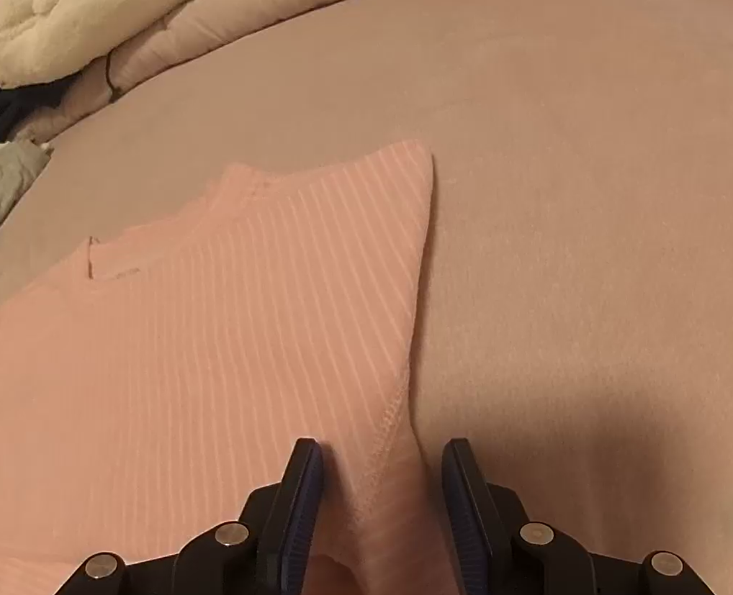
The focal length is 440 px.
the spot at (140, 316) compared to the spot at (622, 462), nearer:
the spot at (622, 462)
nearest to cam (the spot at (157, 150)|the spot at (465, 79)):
the spot at (465, 79)
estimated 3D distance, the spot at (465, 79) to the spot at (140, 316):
20.9 centimetres
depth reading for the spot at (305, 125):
24.4 centimetres
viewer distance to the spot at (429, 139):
20.0 centimetres
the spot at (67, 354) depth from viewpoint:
19.6 centimetres
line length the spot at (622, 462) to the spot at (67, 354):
24.9 centimetres
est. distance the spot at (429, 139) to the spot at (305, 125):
8.2 centimetres
